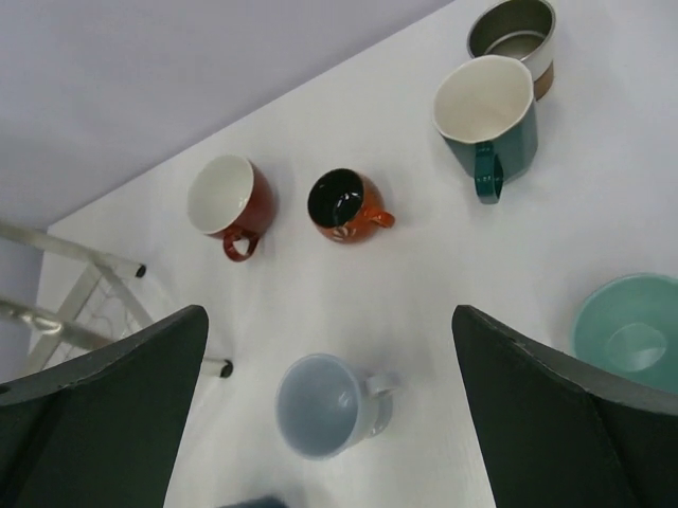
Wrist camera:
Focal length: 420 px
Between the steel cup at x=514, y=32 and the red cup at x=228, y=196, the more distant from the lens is the red cup.
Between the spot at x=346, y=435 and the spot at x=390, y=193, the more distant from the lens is the spot at x=390, y=193.
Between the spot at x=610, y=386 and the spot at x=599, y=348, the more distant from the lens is the spot at x=599, y=348.
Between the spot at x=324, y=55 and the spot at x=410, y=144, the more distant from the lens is the spot at x=324, y=55.
